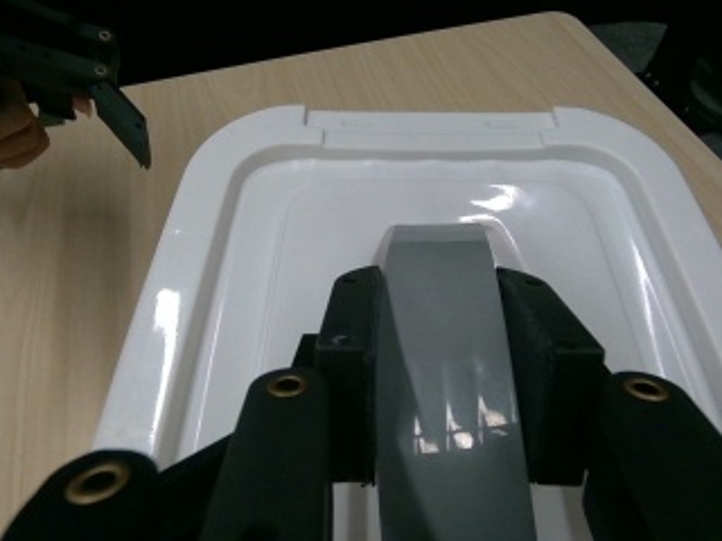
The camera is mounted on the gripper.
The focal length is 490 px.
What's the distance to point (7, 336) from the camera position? ~12.4 inches
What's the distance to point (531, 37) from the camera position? ~19.3 inches
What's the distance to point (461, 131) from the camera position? ~6.8 inches
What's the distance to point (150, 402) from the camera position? ~3.8 inches
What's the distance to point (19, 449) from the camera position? ~10.8 inches
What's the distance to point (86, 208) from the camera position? ~14.8 inches
